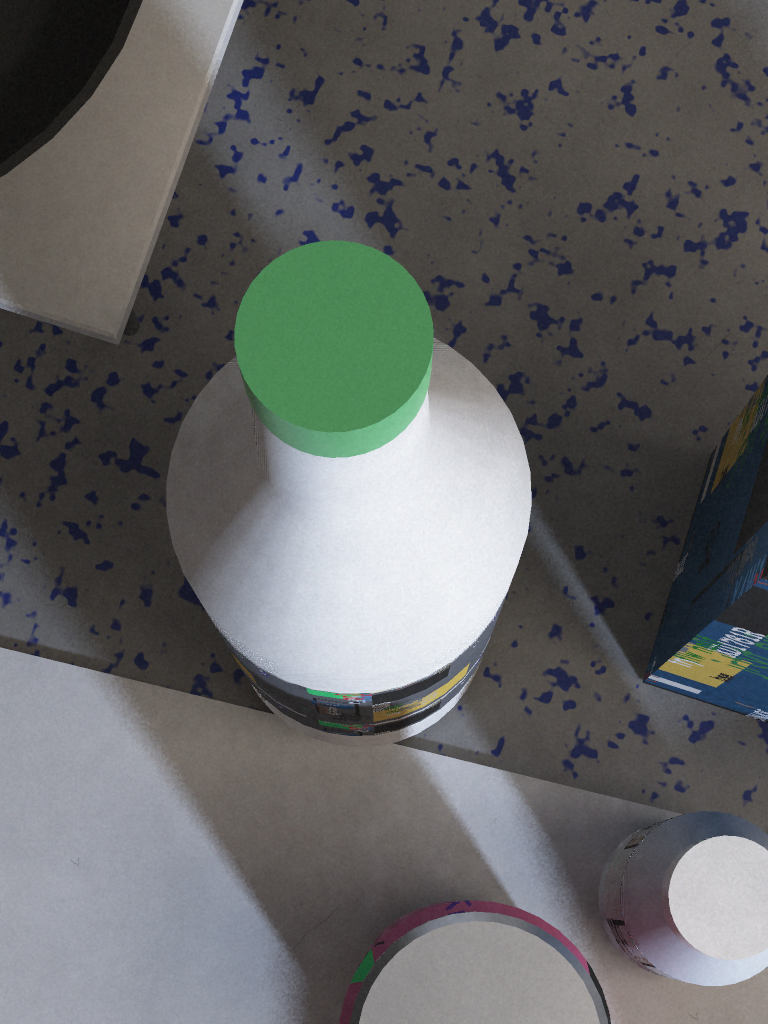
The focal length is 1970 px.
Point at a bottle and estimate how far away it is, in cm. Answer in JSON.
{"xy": [349, 499], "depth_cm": 34.0}
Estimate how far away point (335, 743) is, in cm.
57.9
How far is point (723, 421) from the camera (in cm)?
60.5
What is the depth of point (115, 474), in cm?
60.2
